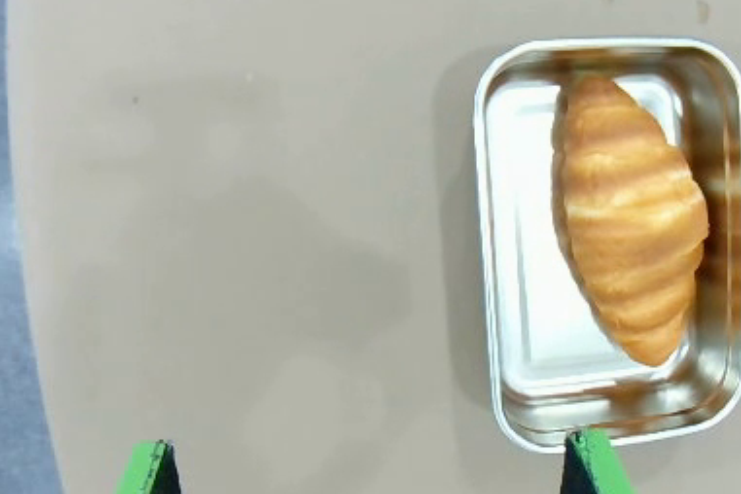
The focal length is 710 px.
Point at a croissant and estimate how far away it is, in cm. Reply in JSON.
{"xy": [631, 205], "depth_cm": 30.3}
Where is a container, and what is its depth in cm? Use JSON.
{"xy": [561, 378], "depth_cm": 36.9}
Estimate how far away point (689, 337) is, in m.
0.362
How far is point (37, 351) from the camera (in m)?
0.366
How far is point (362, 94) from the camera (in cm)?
34.1
